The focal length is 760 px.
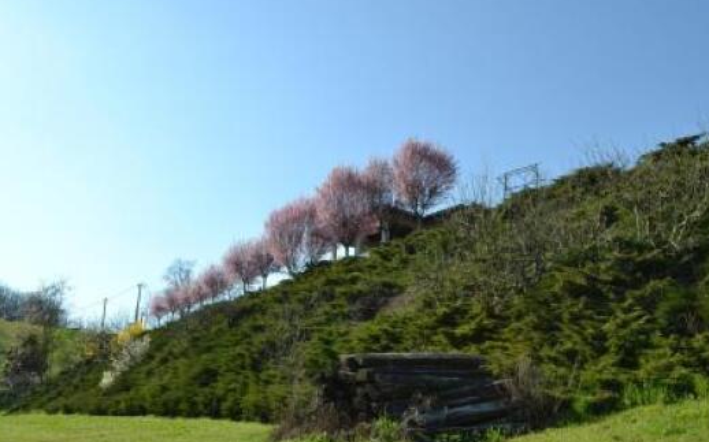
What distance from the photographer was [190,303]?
6146 cm

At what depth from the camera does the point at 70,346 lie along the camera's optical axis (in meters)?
50.7

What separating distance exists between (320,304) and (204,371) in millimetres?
4639

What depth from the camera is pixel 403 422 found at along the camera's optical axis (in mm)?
10502

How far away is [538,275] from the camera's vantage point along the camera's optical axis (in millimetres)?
17565

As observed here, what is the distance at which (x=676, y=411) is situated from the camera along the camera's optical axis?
941 centimetres

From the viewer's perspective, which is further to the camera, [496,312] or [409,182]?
[409,182]

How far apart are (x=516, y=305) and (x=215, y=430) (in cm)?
692

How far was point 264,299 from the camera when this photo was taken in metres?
31.5

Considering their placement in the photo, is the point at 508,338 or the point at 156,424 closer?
the point at 508,338

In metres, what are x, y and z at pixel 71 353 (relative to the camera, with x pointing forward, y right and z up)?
(47.01, -17.57, -8.25)

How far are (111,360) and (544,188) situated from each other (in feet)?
75.7

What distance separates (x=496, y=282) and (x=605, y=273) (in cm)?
306

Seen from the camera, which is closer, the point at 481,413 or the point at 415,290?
the point at 481,413

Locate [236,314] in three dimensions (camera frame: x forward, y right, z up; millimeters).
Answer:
(31370, -4897, -3851)

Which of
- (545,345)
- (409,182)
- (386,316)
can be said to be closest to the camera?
(545,345)

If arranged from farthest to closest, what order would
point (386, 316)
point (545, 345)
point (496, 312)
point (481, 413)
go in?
point (386, 316)
point (496, 312)
point (545, 345)
point (481, 413)

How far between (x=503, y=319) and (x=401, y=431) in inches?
250

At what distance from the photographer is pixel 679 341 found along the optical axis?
12.1 m

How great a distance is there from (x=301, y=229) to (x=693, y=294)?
121 feet

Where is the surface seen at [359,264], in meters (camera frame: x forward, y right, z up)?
(30.54, 0.19, -1.76)

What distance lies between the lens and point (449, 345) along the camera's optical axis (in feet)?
51.3

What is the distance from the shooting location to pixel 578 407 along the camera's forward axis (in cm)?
1074
